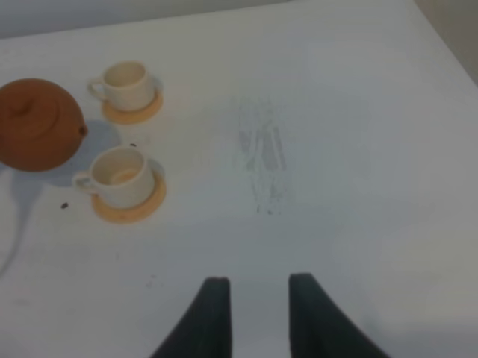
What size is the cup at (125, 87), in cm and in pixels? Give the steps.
Physical size ≈ 6.7 cm
Edge pixels: (100, 100), (150, 75)
Size in pixels = √((150 - 100)² + (100 - 75)²) = 56 px
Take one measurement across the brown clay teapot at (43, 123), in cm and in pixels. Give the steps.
Physical size ≈ 7.4 cm
Edge pixels: (43, 80), (43, 170)
Size in pixels = 170 - 80 = 90 px
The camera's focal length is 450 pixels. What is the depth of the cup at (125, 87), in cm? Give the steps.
Depth = focal length × physical size / size in pixels = 450 × 6.7 / 56 = 53.8 cm
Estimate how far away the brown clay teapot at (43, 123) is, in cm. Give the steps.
Depth = focal length × physical size / size in pixels = 450 × 7.4 / 90 = 37.0 cm
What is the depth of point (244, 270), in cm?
37.7
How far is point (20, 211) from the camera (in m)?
0.441
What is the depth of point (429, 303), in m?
0.112
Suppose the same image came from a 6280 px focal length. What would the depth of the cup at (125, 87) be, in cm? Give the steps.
Depth = focal length × physical size / size in pixels = 6280 × 6.7 / 56 = 751.4 cm
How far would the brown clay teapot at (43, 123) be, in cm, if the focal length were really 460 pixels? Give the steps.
Depth = focal length × physical size / size in pixels = 460 × 7.4 / 90 = 37.8 cm
